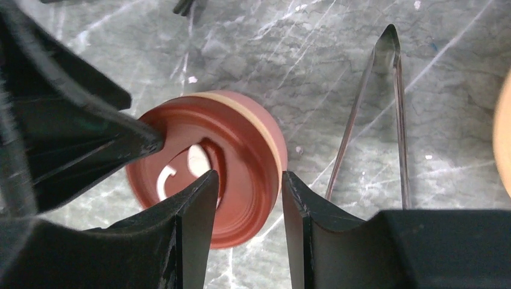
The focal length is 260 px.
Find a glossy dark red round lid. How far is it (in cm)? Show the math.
Location: (181, 120)
Opposite edges: (139, 119), (276, 200)
Size in pixels = sqrt((276 - 139)**2 + (200 - 119)**2) = 159 px
Physical size ~ 10.6 cm
Depth = focal length * physical size / size in pixels = 260 * 10.6 / 159 = 17.3 cm
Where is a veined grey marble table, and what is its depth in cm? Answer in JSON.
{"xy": [458, 120], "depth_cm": 18.4}
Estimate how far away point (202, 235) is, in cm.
10.4
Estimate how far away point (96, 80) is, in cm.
17.2
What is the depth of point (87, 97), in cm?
11.7
